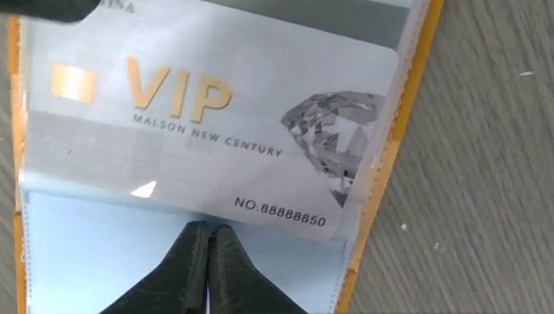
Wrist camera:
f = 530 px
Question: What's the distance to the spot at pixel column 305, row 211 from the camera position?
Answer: 14.2 cm

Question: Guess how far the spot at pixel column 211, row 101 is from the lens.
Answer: 13.0 cm

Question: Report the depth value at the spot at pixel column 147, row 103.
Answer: 12.9 cm

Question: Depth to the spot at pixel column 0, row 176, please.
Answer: 14.9 cm

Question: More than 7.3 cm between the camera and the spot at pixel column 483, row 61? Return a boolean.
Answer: True

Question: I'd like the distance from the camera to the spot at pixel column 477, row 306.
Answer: 16.8 cm

